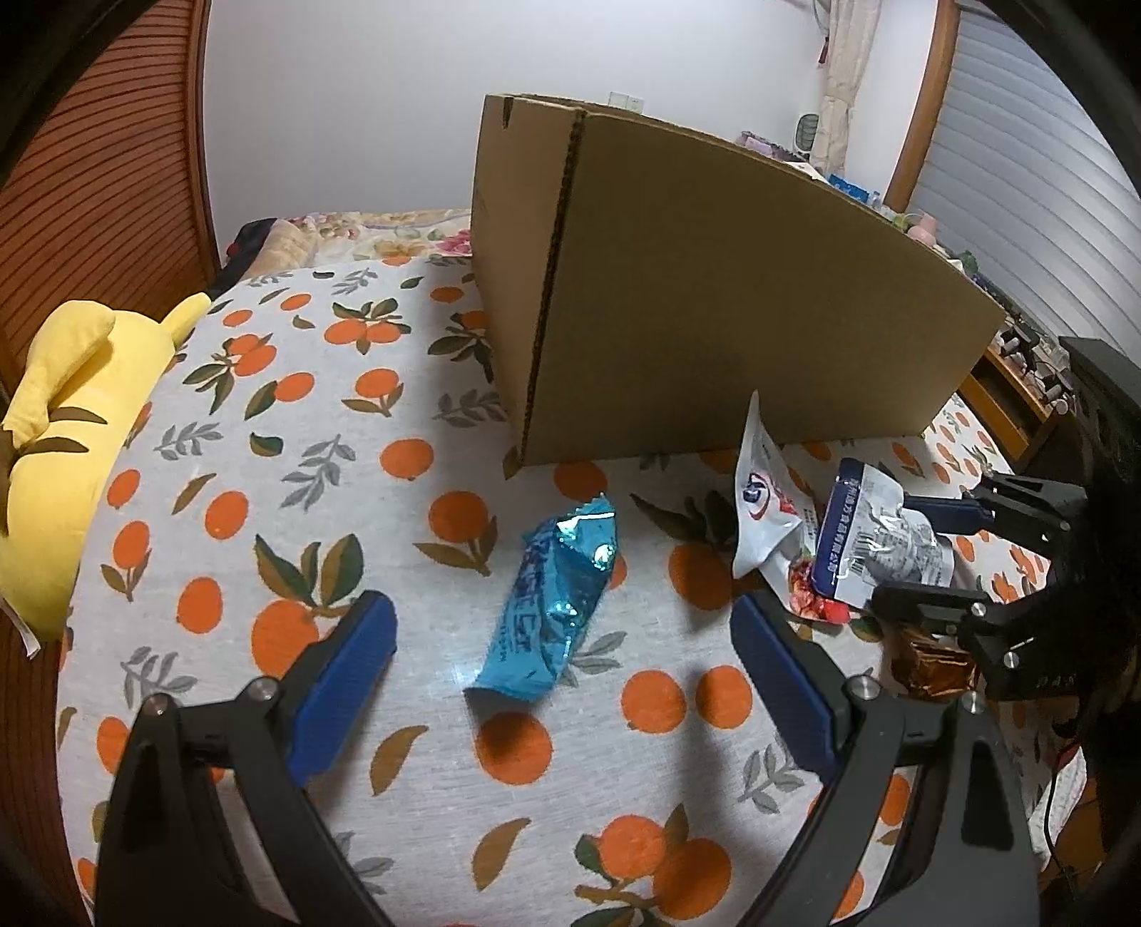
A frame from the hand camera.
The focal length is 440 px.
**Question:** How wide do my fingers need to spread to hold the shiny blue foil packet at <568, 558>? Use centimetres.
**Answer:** 2.2 centimetres

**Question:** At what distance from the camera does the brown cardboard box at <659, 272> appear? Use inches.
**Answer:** 4.3 inches

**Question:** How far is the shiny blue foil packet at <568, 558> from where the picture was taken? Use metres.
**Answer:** 0.115 metres

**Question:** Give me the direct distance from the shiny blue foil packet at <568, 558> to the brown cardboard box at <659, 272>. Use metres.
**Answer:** 0.082 metres

